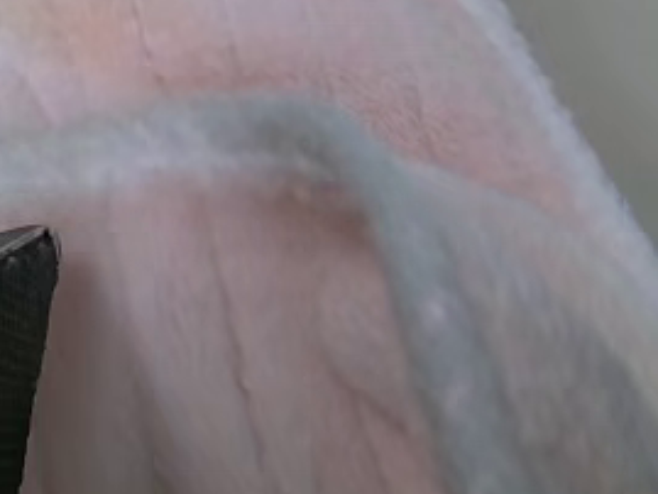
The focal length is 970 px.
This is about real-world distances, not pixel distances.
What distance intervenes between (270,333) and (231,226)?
0.046 ft

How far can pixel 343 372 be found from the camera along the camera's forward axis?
99 millimetres

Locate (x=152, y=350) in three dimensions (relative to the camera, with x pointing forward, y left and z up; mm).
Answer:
(101, 18, -11)

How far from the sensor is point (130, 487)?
0.311 feet

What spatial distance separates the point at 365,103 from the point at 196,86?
0.070 ft

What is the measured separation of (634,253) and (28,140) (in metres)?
0.072

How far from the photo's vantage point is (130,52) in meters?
0.121

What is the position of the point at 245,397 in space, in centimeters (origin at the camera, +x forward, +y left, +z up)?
(9.8, 0.9, -1.5)

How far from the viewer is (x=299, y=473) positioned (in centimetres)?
9.5

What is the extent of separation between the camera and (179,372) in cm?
9.9

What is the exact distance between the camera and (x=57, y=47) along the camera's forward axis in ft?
0.394

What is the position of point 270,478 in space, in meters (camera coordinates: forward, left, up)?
(0.095, 0.006, -0.022)

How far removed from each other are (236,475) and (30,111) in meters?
0.051

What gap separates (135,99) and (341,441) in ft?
0.161

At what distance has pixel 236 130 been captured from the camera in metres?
0.114

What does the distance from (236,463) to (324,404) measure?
0.034ft

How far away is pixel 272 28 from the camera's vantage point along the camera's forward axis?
5.00 inches

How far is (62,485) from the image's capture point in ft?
0.310
